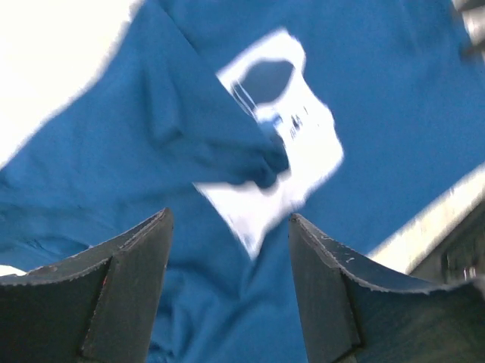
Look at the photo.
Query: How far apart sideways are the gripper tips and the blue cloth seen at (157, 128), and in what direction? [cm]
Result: left: 7.6
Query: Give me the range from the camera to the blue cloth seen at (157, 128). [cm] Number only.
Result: 28.3
